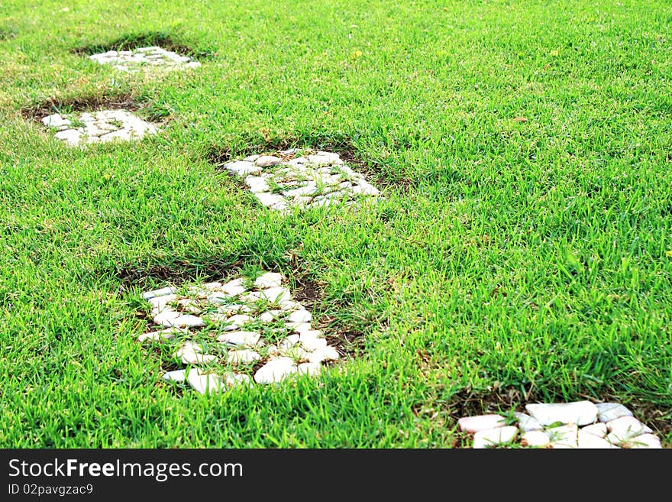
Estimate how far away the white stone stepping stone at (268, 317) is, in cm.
283.1
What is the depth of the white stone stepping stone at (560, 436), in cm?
212.9
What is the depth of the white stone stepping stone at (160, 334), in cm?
273.8
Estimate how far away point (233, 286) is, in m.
3.051
